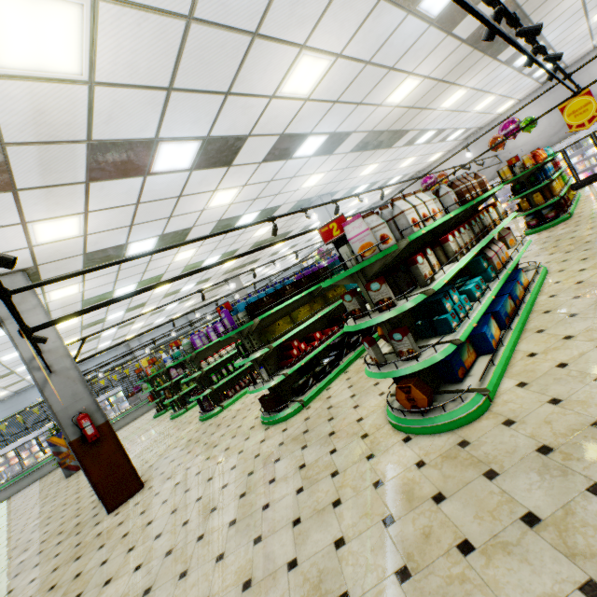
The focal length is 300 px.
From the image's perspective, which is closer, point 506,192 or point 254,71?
point 254,71

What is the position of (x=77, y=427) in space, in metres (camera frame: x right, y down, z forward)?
(-4.26, 2.49, 5.76)

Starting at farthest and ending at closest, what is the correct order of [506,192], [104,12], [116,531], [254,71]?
[506,192], [116,531], [254,71], [104,12]

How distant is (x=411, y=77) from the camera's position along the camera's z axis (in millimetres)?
6734

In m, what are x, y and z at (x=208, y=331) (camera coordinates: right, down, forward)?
(-2.84, 1.05, 9.43)

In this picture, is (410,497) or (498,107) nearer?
(410,497)

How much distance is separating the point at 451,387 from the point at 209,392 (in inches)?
280

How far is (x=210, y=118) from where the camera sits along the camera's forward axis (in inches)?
183

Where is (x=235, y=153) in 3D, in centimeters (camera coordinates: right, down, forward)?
(-125, -289, 594)

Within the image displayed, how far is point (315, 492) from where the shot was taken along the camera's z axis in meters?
3.20

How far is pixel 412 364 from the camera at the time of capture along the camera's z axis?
3.11 metres

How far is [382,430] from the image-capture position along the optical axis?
11.9ft

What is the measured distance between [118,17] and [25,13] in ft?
2.32

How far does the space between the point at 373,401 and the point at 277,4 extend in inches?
206

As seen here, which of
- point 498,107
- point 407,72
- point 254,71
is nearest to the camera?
point 254,71

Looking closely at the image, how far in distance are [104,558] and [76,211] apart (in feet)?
17.5

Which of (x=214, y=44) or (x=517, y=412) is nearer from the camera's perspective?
(x=517, y=412)

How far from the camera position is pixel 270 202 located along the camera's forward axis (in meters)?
9.79

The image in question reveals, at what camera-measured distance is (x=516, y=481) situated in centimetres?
216

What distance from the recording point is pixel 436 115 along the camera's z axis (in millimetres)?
10016

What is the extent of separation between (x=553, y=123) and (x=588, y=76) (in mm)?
1825

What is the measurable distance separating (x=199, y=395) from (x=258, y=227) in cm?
653

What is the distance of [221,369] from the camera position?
9.25 m
